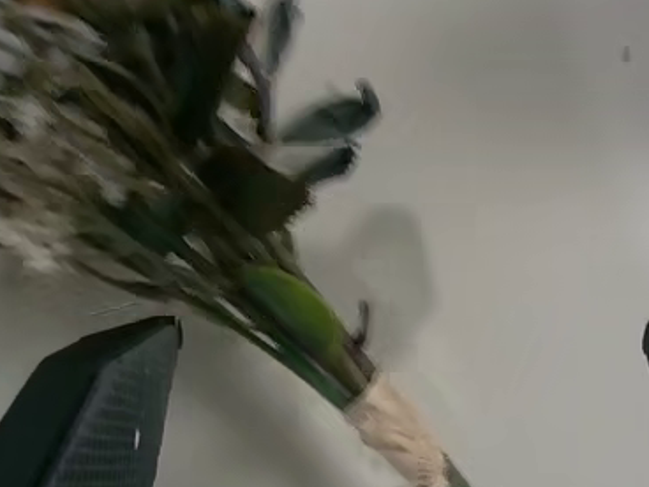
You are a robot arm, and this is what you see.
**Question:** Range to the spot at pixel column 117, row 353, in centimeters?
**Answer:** Approximately 8.1 cm

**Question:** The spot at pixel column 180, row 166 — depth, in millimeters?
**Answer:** Approximately 131 mm

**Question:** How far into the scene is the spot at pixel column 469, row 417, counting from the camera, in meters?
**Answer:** Approximately 0.170 m

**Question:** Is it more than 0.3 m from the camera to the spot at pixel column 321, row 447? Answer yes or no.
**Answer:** No

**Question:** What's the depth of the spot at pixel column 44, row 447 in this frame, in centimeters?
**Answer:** Approximately 6.5 cm

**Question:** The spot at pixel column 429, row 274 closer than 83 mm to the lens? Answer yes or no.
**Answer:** No

